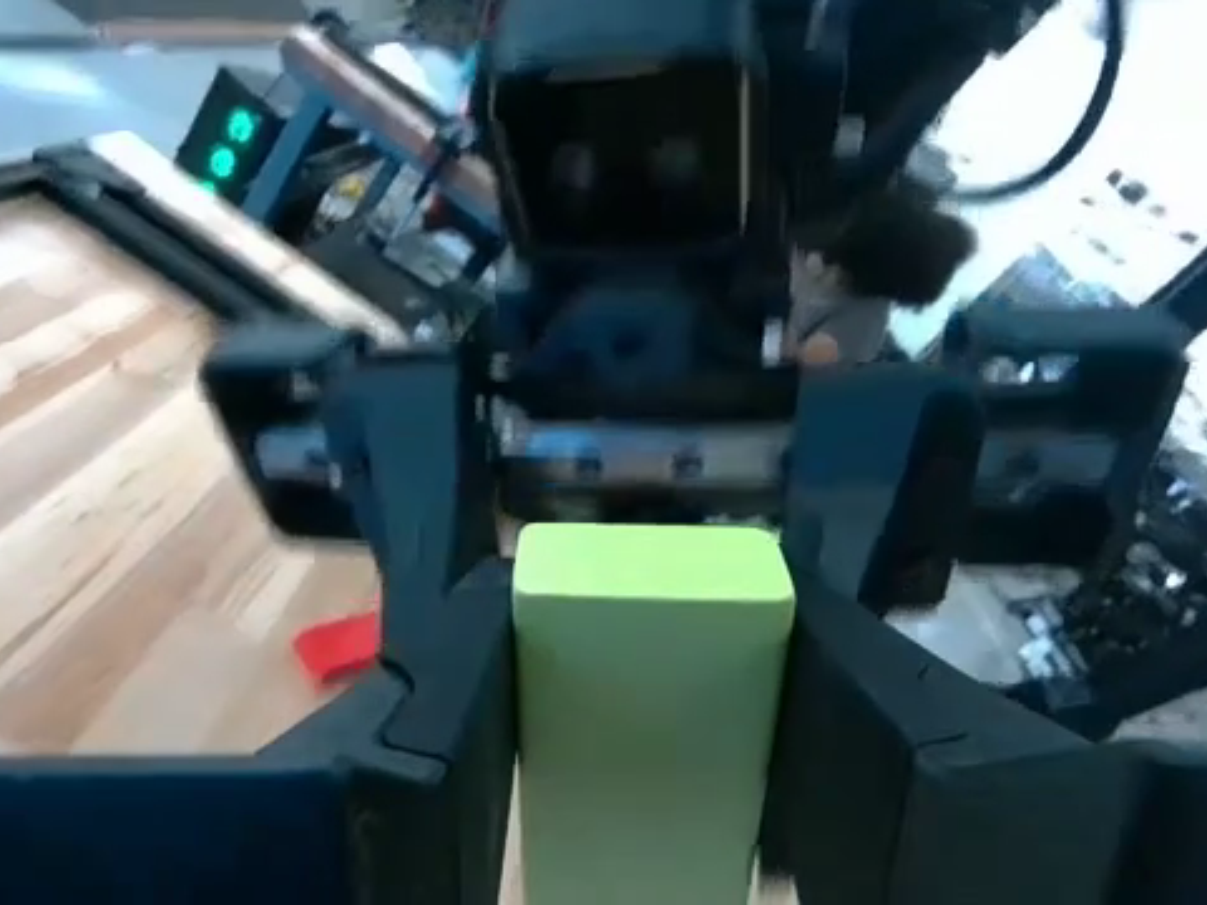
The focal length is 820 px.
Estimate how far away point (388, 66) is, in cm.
173.2
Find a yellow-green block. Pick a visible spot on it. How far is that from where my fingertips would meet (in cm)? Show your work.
Where the fingertips would meet: pixel (636, 602), depth ≈ 11.0 cm
Yellow-green block: pixel (652, 612), depth ≈ 8.5 cm
Forward = object depth − fingertip depth = 8.5 − 11.0 = -2.5 cm
Right of the fingertips ≈ -0.1 cm
Down from the fingertips ≈ -0.3 cm
Total distance = √(forward² + right² + down²) = √((-2.5)² + (-0.1)² + (-0.3)²) = 2.5 cm
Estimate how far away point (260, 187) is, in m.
1.67
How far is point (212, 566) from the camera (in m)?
0.46
